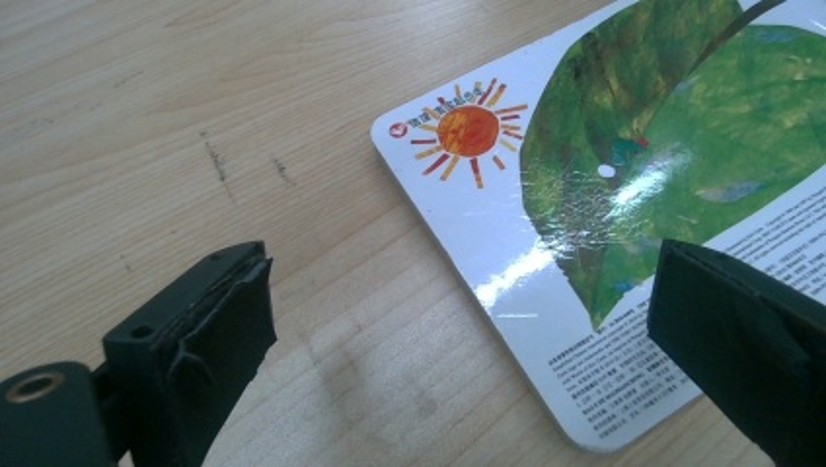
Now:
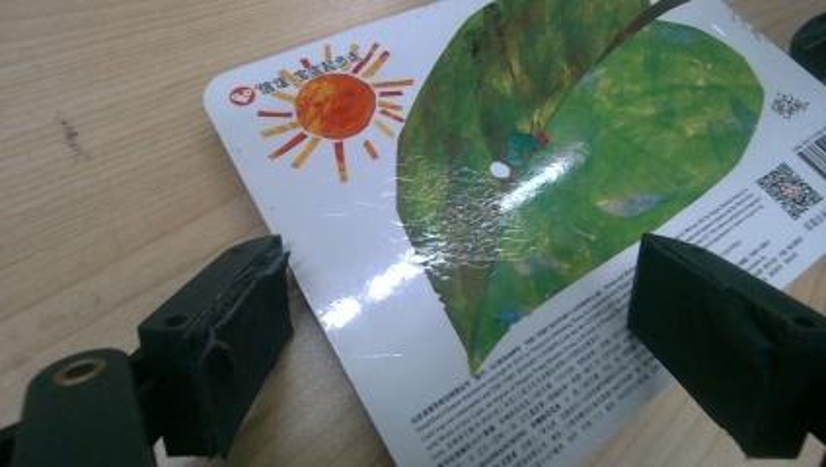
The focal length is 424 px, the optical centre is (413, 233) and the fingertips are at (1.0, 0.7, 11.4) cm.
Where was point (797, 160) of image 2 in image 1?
out of view
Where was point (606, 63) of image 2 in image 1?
[699, 70]
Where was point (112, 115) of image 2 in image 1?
[305, 153]
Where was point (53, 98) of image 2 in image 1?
[267, 144]
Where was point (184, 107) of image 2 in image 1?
[353, 142]
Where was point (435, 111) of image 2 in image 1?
[547, 128]
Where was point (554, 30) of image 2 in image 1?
[647, 48]
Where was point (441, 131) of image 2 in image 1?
[554, 144]
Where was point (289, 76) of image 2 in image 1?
[430, 112]
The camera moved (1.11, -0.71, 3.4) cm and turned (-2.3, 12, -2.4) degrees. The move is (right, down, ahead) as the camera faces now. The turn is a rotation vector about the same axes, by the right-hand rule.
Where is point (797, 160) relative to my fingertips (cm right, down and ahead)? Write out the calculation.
In image 1: out of view, so can't triangulate
Depth by eye ≈ 12.6 cm
Right of the camera = (x - centre x) · depth / focal length = (797 - 413) · 12.6 / 424 = 11.4 cm
Down from the camera = (y - centre y) · depth / focal length = (160 - 233) · 12.6 / 424 = -2.2 cm
Offset = (right, down, depth) - fingertips = (11.4, -2.2, 12.6) - (1.0, 0.7, 11.4) = (10.4, -2.9, 1.2) cm
Between the fingers? no
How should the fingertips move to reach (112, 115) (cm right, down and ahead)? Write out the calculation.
In image 1: (305, 153)
Lens distortion: small
Without the rotation = (305, 153) rotated by (2.3, -12, 2.4) degrees = (206, 121)
Parallax in x = 206 - 112 = 94 px
Pixels from centre = 206 - 413 = -207 px
Depth = (focal length · move right - pixels from centre · move ahead) / parallax = (424 · 1.11 - (-207) · 3.4) / 94 = (470.64 - (-703.8)) / 94 = 1174.44 / 94 = 12.5 cm
Right of the camera ≈ -9.0 cm
Down from the camera ≈ -3.6 cm
Offset = (right, down, depth) - fingertips = (-9.0, -3.6, 12.5) - (1.0, 0.7, 11.4) = (-10.0, -4.3, 1.1) cm
Between the fingers? no
